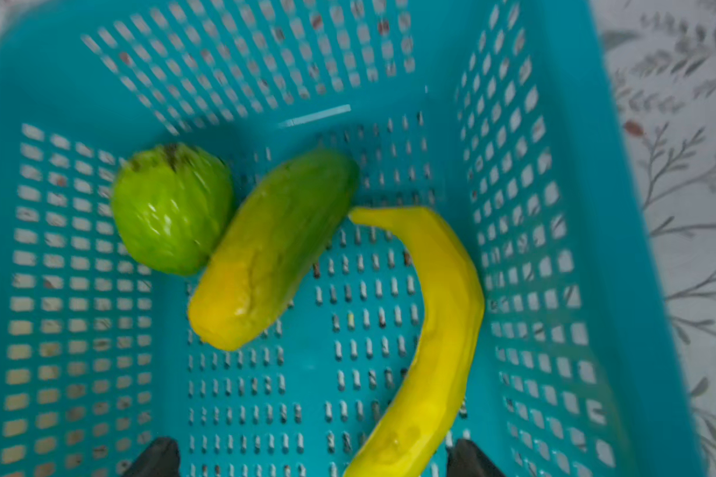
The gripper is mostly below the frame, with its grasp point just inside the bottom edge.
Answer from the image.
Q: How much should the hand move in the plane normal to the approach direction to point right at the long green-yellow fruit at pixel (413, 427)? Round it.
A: Right 5cm, then down 6cm
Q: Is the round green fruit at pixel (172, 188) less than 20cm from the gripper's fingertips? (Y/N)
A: Y
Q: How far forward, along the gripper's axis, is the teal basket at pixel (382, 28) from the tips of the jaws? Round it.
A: About 16cm
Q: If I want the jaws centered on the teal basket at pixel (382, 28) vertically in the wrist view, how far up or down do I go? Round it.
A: Up 9cm
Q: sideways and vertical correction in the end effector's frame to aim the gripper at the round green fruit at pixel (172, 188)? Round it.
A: Left 7cm, then up 2cm
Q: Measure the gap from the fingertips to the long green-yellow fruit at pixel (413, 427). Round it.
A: About 10cm
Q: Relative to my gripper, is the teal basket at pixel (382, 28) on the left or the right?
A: Right
